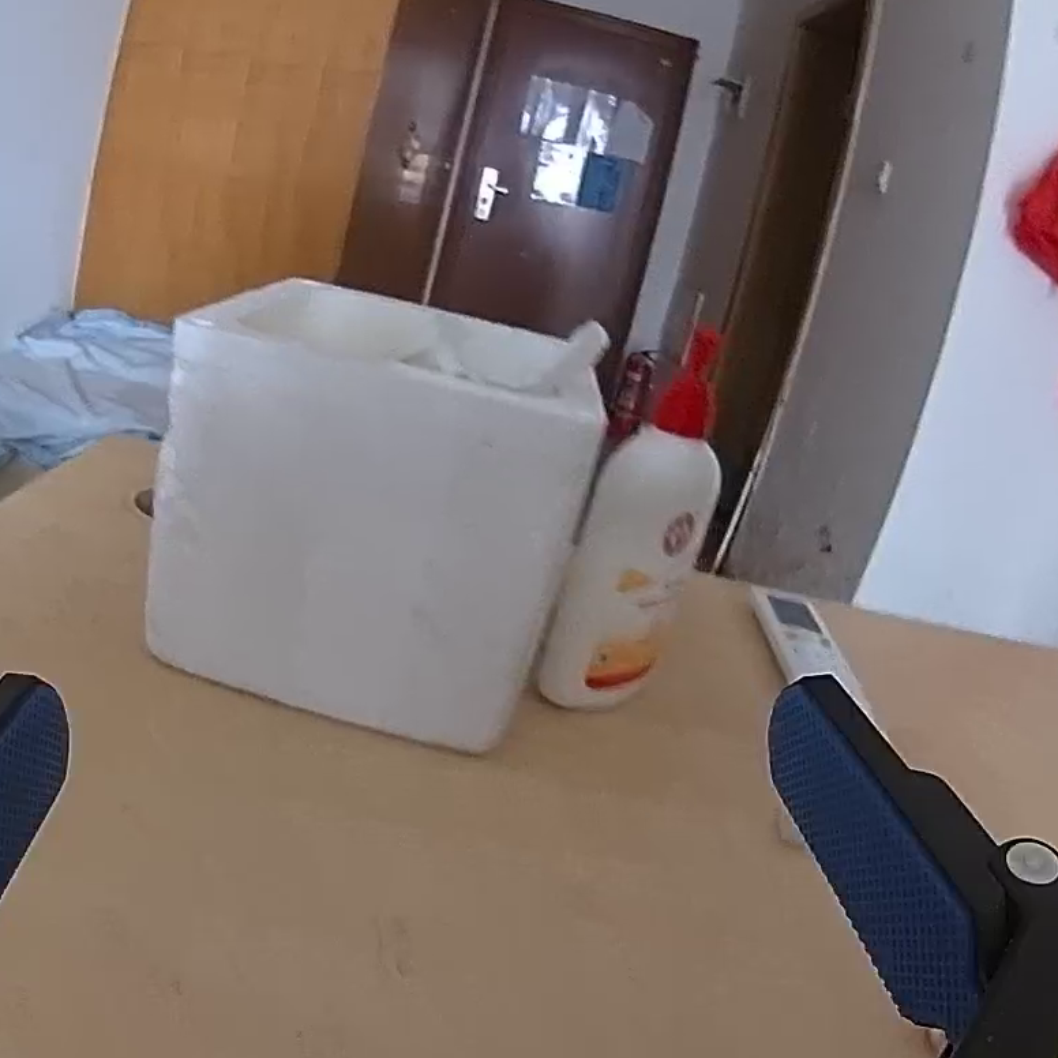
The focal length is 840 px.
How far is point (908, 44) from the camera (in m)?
1.797
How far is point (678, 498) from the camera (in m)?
0.378
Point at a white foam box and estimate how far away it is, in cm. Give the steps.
Position in the image: (360, 524)
Endpoints: (159, 461), (566, 558)
Size in the image = sqrt((566 - 159)^2 + (558 - 461)^2) = 418 px
True size ≈ 17.1 cm
Depth = focal length * true size / size in the image = 840 * 17.1 / 418 = 34.4 cm
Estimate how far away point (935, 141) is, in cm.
162.3
